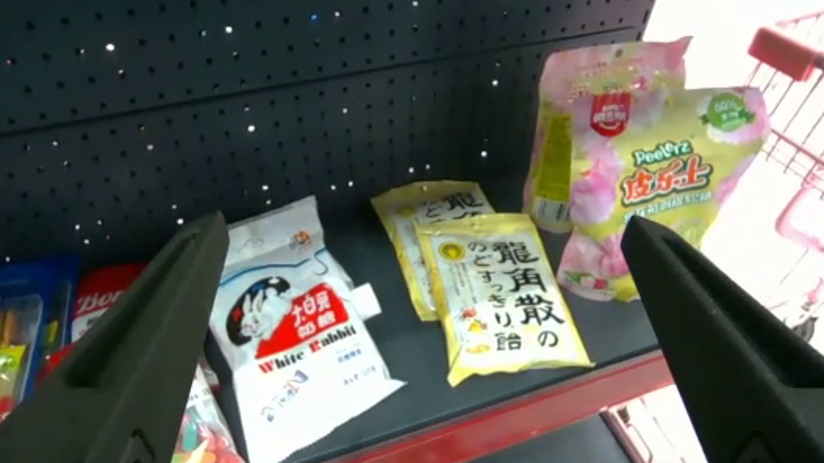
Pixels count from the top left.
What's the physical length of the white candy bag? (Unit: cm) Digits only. 21.5
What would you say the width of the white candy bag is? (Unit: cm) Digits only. 11.9
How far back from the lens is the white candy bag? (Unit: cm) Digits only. 44.0
